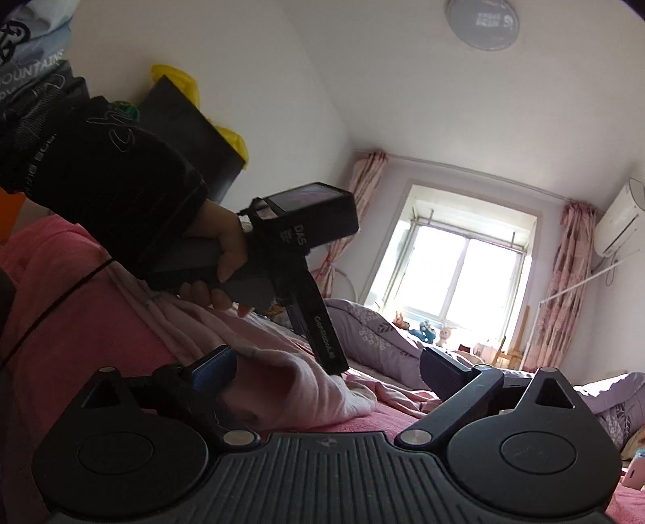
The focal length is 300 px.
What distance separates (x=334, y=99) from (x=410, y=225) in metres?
1.790

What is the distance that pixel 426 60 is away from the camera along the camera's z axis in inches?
71.39

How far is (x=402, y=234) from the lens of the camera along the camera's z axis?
339.5cm

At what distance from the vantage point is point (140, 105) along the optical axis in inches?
45.71

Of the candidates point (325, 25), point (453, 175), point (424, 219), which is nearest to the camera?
point (325, 25)

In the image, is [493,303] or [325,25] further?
[493,303]

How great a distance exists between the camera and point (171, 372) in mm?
80

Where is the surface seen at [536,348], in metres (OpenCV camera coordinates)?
(1.656, 0.564, 1.945)

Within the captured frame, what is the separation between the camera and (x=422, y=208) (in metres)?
3.504

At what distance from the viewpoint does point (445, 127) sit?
244.3cm

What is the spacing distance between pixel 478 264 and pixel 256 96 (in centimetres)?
289.8

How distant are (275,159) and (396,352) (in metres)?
1.913

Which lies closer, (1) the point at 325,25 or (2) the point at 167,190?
(2) the point at 167,190

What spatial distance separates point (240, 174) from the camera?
2099 mm

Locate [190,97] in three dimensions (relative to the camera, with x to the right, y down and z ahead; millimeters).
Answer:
(-815, -1055, 1395)

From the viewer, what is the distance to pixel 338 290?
9.876 ft

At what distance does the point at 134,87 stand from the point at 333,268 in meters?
2.406

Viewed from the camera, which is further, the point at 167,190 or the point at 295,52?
the point at 295,52

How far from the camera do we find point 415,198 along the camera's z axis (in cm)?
334.1

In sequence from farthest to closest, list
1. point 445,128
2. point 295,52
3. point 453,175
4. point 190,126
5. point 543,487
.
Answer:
point 453,175
point 445,128
point 295,52
point 190,126
point 543,487

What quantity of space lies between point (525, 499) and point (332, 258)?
3.005 m

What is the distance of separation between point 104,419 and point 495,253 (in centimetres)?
371.5

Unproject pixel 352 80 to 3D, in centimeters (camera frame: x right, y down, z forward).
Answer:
(21.6, -182.8, 234.5)
